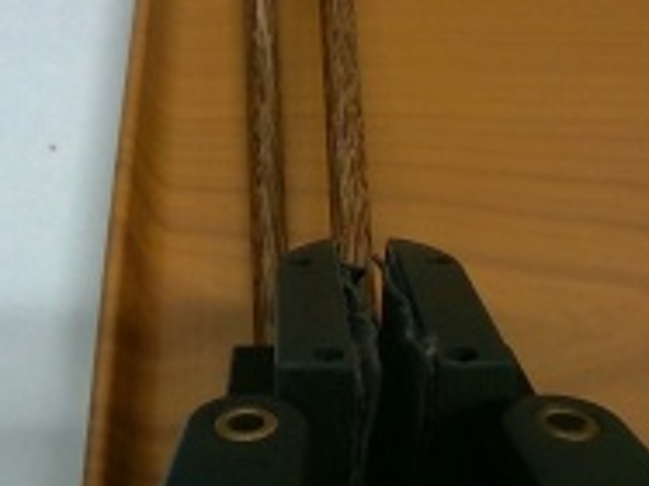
### Which is more close to camera, the point at (293, 210) or the point at (473, 328)?
1) the point at (473, 328)
2) the point at (293, 210)
1

### Which is more close to camera, the point at (452, 22) or the point at (272, 133)?
1) the point at (272, 133)
2) the point at (452, 22)
1

### Which is more close to camera, the point at (463, 71) or the point at (8, 362)?
1) the point at (8, 362)
2) the point at (463, 71)
1

### I'm checking: the point at (279, 223) further than 30 cm from the camera?
1) Yes
2) No
2

### Please compute the straight-line distance between the point at (473, 328) and the point at (279, 223).
1) 12.7 cm
2) 6.8 cm
3) 3.7 cm
4) 2.0 cm
2

### dist the point at (272, 133) to the point at (293, 210)?
1.8 cm

### dist the point at (452, 22) to the point at (463, 71)?
1.6 cm

